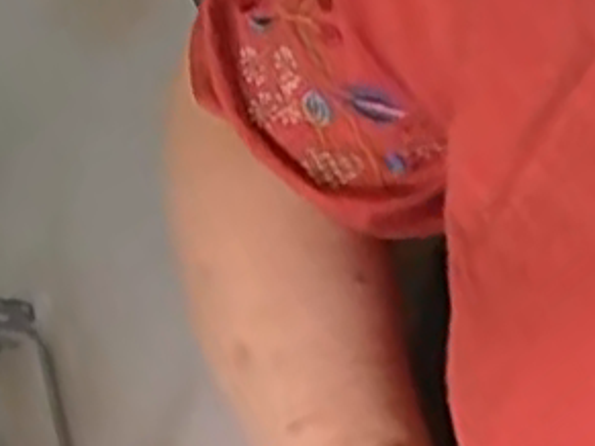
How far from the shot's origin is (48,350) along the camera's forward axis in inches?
19.05

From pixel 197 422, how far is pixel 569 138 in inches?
8.95

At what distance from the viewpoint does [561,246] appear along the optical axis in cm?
28.1

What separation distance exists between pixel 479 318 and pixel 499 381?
0.020 meters

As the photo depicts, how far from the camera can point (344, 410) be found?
1.232 feet

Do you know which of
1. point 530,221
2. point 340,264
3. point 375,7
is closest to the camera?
point 530,221

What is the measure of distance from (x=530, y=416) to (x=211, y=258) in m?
0.156

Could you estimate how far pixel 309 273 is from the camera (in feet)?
1.302

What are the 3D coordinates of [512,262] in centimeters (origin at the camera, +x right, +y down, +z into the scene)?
(5.4, 1.0, 29.6)

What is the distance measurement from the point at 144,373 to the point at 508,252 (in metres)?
0.217

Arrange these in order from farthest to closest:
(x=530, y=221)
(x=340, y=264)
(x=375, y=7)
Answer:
(x=340, y=264)
(x=375, y=7)
(x=530, y=221)

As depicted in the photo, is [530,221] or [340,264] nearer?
[530,221]

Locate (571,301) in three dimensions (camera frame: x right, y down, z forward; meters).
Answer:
(0.063, 0.018, 0.274)

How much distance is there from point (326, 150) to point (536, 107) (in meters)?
0.111

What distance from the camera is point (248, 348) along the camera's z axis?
394 millimetres

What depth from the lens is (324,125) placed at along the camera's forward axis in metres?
0.385

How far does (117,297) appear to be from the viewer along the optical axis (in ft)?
1.662

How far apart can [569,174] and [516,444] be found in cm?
6.7

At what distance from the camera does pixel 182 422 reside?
1.504ft

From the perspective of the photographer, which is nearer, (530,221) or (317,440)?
(530,221)

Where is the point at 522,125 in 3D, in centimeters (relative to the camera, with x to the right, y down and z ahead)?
(5.6, -2.4, 29.7)

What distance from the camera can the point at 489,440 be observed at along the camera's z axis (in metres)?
0.299

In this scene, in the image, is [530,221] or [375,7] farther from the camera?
[375,7]
